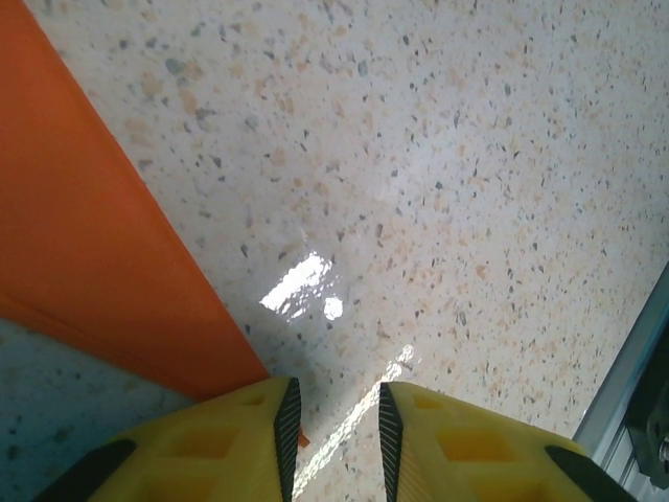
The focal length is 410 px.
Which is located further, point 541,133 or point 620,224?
point 620,224

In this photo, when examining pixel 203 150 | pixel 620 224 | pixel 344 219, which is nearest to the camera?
pixel 203 150

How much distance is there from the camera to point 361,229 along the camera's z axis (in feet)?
0.343

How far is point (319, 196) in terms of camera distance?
0.096 m

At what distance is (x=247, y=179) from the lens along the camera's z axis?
86 mm

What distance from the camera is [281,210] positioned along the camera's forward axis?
9.1cm

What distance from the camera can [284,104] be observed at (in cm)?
8.9

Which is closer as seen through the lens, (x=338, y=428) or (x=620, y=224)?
(x=338, y=428)

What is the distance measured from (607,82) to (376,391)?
170 mm

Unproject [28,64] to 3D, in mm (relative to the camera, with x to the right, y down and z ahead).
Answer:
(-46, -28, 60)

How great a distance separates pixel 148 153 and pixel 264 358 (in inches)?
1.93

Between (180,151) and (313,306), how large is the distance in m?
0.045

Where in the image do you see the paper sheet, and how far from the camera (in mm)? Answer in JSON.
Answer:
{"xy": [85, 241], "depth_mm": 65}

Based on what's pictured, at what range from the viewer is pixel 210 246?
0.082m

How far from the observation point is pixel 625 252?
0.667 ft

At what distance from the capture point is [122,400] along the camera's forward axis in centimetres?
7.5

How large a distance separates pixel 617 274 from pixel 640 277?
0.032 metres

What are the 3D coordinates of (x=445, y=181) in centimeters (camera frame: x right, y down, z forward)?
(3.3, -2.1, 12.1)
